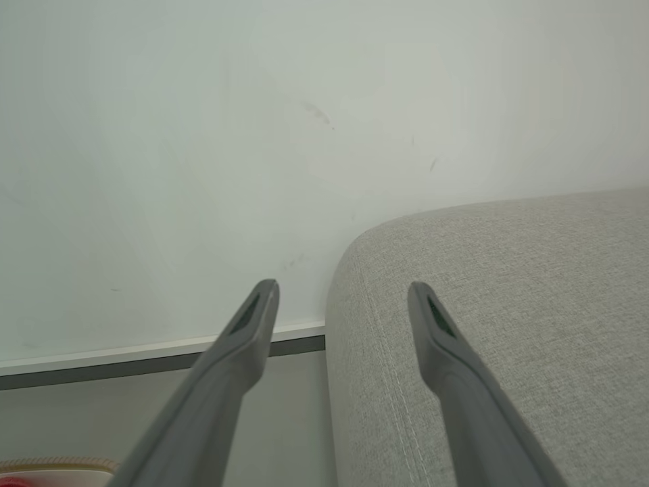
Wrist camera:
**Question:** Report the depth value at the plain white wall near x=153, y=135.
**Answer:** 17.1 inches.

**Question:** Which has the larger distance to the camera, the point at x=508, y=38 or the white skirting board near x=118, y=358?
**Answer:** The white skirting board near x=118, y=358.

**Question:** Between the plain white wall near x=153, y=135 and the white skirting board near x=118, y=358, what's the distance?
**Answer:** 16.0 inches.

